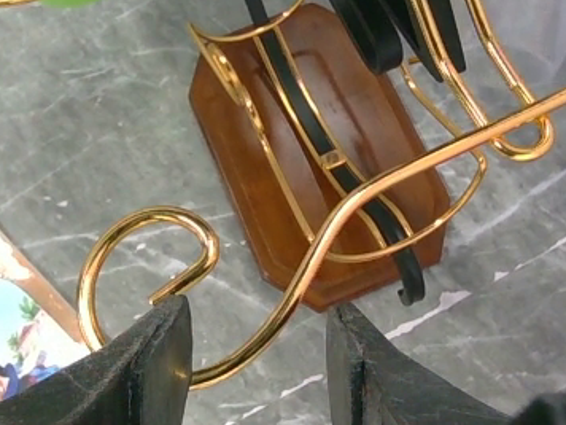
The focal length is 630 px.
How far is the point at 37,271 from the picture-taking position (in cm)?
43.5

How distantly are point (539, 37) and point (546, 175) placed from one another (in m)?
0.107

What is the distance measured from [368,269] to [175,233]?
13.6 centimetres

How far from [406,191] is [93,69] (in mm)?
253

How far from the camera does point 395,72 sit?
46.3 centimetres

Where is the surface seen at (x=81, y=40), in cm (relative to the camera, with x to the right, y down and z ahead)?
(-15.6, -13.3, 48.7)

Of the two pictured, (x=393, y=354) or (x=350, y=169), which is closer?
(x=393, y=354)

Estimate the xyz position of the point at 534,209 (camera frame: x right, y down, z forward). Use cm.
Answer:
(17.3, -0.2, 43.0)

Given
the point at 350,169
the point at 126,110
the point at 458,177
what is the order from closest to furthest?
the point at 350,169 < the point at 458,177 < the point at 126,110

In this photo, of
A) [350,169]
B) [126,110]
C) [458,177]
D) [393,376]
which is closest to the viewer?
[393,376]

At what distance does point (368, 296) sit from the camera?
42.0 centimetres

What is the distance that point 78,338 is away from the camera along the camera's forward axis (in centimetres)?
41.3

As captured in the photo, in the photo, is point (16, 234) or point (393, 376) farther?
point (16, 234)

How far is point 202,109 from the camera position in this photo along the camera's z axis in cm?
45.5

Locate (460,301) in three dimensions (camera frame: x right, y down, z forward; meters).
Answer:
(0.118, 0.060, 0.415)

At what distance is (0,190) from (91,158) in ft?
0.230

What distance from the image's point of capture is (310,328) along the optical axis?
415 millimetres

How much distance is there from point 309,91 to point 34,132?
0.679 ft

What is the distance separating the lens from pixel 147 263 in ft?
1.424

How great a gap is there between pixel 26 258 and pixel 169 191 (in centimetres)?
11.0

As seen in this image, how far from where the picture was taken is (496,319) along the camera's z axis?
410 millimetres

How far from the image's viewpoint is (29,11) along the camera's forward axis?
497 mm
